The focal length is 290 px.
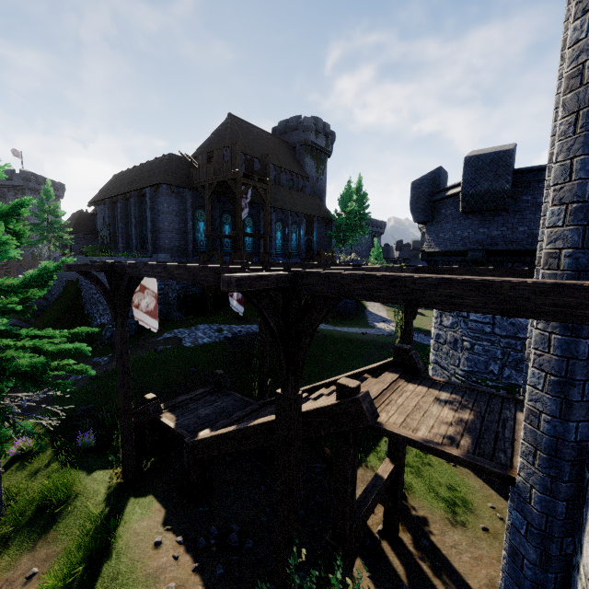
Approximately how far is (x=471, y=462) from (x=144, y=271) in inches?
286

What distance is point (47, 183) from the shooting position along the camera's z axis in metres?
33.5

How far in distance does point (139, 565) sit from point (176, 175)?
25641 millimetres

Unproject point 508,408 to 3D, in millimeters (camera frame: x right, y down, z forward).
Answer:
(4254, 2260, 5855)

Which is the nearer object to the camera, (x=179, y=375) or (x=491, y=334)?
(x=491, y=334)

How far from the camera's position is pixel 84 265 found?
24.1 ft

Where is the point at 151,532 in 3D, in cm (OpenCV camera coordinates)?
(-349, 579, 717)

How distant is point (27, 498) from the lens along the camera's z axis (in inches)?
340

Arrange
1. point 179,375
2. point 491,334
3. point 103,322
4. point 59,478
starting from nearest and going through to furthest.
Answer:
point 59,478 → point 491,334 → point 179,375 → point 103,322

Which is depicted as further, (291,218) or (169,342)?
(291,218)

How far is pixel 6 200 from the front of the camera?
55.8 metres

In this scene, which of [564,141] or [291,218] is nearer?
[564,141]

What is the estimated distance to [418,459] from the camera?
11961 mm

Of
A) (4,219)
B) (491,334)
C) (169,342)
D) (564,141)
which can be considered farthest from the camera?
(169,342)

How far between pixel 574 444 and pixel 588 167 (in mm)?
3096

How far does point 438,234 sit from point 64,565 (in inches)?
588

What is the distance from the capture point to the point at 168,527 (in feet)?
24.2

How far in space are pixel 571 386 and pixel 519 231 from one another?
8.12 metres

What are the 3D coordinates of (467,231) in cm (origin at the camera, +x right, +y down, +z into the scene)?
(631, -230, 1077)

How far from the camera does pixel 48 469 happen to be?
9.68m

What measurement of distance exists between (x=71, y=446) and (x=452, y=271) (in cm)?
1347

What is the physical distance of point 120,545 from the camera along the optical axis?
676cm

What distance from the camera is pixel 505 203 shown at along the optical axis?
947cm
